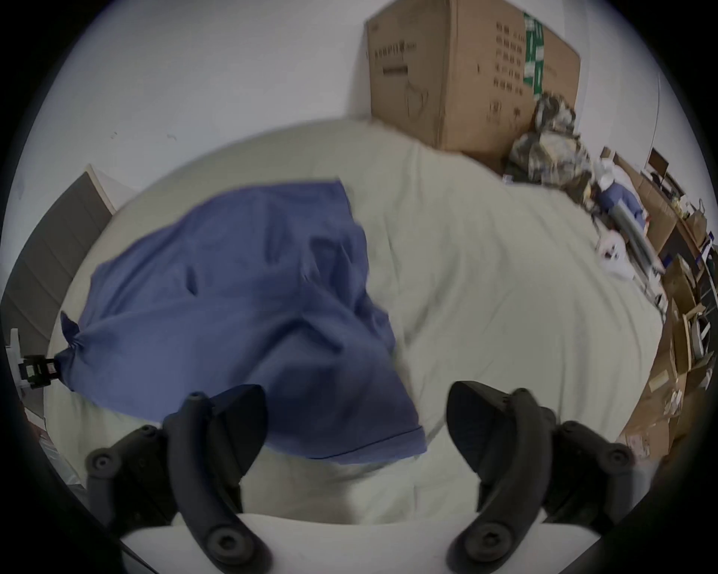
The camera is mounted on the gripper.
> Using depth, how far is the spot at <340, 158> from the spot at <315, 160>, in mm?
About 51 mm.
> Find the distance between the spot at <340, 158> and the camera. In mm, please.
About 372 mm.
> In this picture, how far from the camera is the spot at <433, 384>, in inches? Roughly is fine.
About 5 in.
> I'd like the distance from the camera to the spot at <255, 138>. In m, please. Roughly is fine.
About 0.61 m.
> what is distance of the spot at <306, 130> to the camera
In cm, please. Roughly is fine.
About 57 cm.
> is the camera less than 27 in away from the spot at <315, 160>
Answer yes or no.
Yes.
